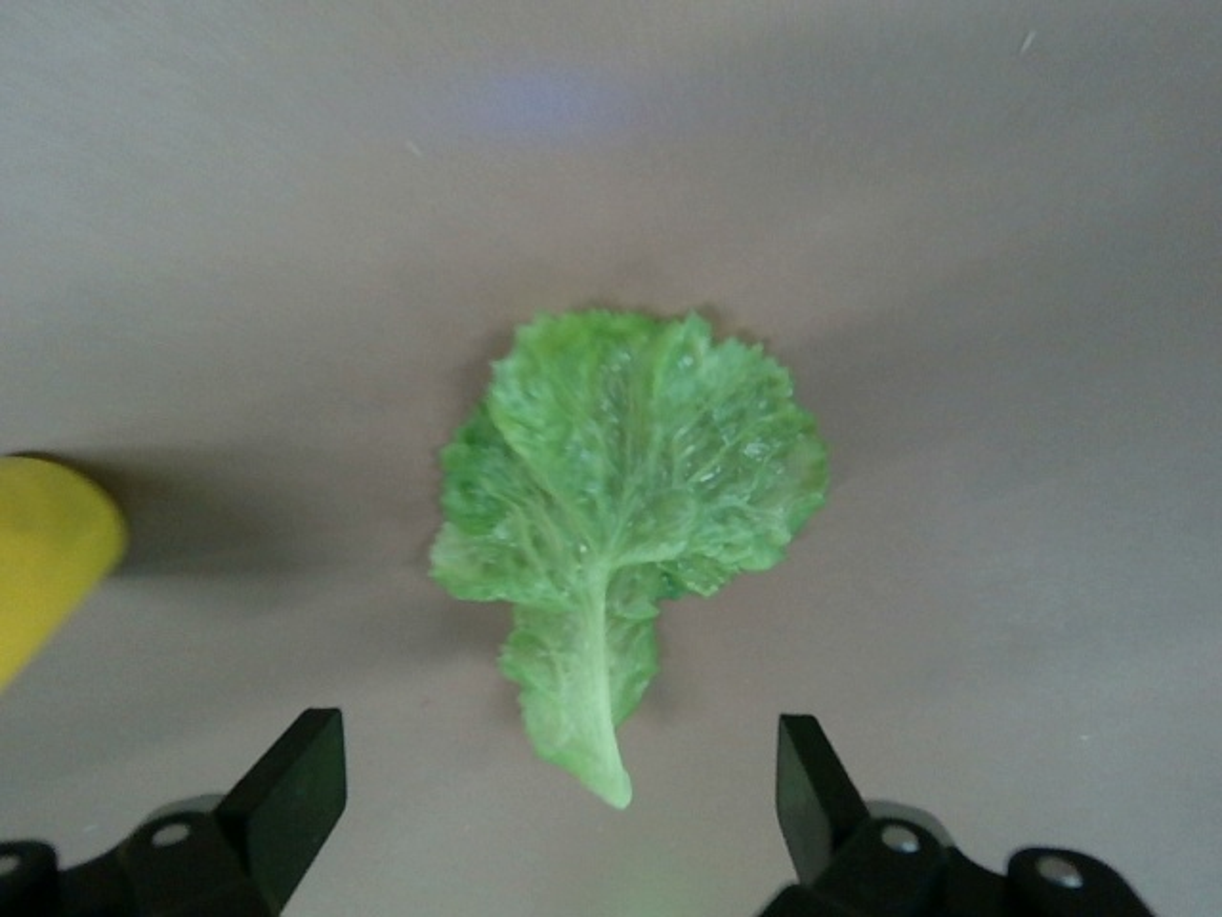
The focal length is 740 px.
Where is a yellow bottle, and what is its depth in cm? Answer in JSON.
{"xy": [62, 526], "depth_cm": 20.7}
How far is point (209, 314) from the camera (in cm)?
20.2
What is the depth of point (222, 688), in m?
0.27
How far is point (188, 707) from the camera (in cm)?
27.4
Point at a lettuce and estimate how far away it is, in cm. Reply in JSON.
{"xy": [638, 459], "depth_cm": 21.6}
